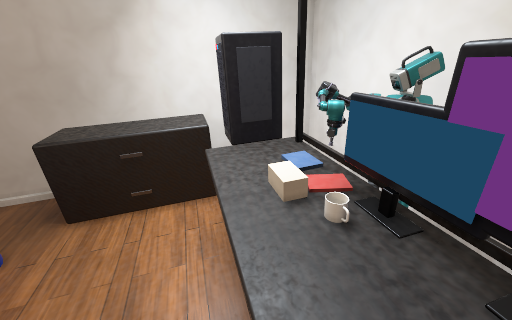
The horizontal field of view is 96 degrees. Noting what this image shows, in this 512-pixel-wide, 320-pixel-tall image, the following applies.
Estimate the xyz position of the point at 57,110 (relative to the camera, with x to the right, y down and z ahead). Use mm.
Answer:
(-2202, -549, 2577)

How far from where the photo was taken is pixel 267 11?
9.235 ft

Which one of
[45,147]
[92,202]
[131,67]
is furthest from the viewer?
[131,67]

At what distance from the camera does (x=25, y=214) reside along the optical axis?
253.2 centimetres

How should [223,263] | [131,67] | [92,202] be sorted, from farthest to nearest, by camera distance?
[131,67] → [92,202] → [223,263]

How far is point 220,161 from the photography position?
162.0 centimetres

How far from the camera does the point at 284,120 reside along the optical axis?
11.201ft

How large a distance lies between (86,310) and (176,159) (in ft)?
4.416

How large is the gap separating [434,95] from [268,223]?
1.617 m

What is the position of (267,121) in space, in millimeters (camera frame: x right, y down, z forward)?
(99, -330, 1989)

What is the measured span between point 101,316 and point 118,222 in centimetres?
102.3

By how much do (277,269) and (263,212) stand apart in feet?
1.039

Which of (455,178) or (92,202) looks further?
(92,202)

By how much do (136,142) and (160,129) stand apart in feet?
0.822

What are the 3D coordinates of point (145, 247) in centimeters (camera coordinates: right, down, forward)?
(-94.6, 74.9, 198.8)

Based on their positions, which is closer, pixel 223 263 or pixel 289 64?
pixel 223 263

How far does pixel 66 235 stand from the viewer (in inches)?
85.83

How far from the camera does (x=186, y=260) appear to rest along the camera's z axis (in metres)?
1.836

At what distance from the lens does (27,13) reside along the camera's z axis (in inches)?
87.58

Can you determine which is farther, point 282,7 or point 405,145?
point 282,7

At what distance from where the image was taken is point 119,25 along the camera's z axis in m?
2.458

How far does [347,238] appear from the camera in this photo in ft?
2.901

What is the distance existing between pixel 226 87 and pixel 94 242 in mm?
1799
